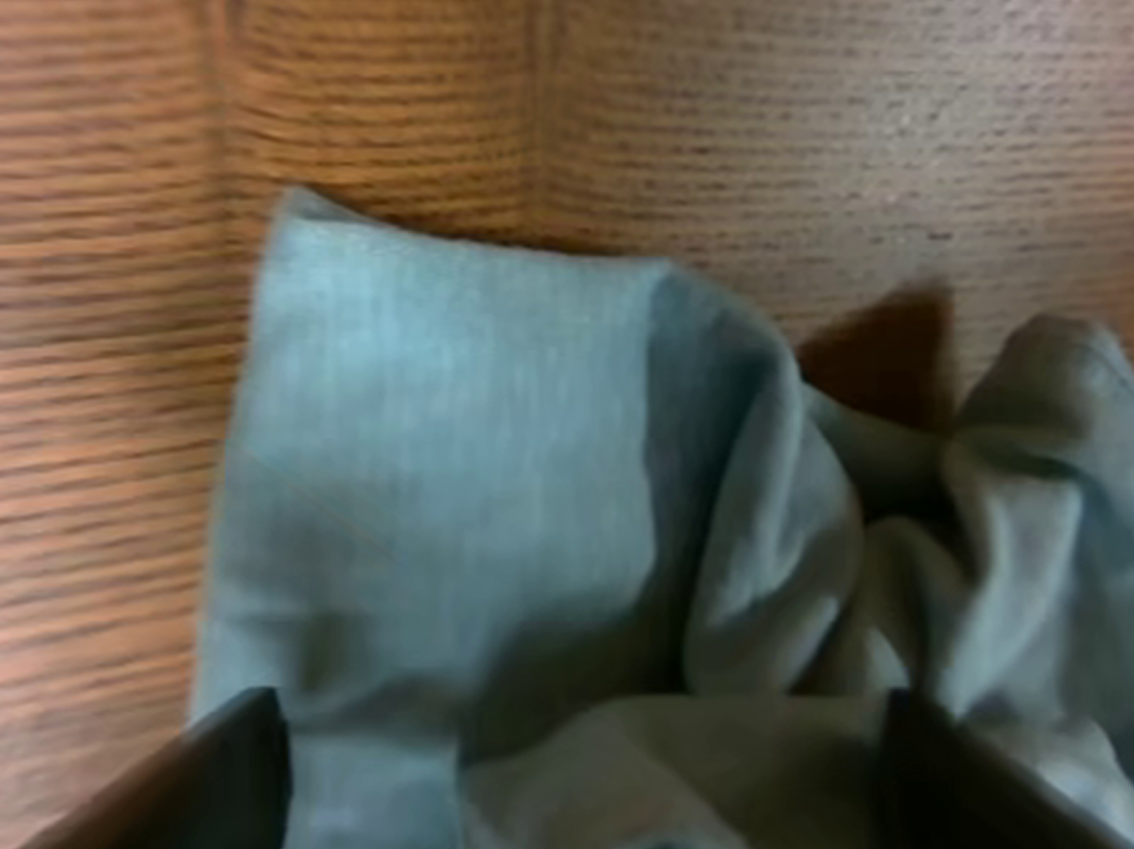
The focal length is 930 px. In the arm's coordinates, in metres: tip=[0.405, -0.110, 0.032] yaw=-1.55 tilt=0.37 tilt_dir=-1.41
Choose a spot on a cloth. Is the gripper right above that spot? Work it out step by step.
Cloth: pixel (594, 565)
Where the gripper would land: (506, 588)
Gap right in the image ≈ 0.012 m
Gap up in the image ≈ 0.002 m
Image right, in the arm's axes = (cos(yaw), sin(yaw)) = (cos(-1.55), sin(-1.55)) = (0.021, -1.000)
Image up, in the arm's axes = (-sin(yaw), cos(yaw)) = (1.000, 0.021)
Move = gap right × image right + gap up × image up = 0.012 × (0.021, -1.000) + 0.002 × (1.000, 0.021) = (0.002, -0.012) m
Target = tip + move = (0.405, -0.110) + (0.002, -0.012) = (0.407, -0.122) m
Distance to move = √(0.002² + (-0.012)²) = 0.012 m
Lined up (within 0.02 m)? 0.012 < 0.02, so yes
